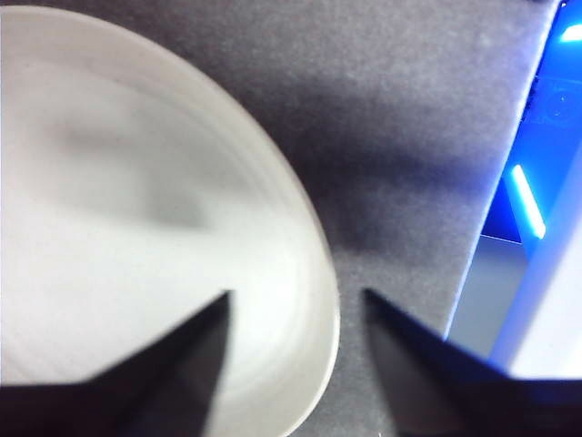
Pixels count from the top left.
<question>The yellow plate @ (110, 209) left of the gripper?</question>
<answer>Yes.</answer>
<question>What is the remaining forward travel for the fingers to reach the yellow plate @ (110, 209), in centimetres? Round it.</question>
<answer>The yellow plate @ (110, 209): 6 centimetres.</answer>
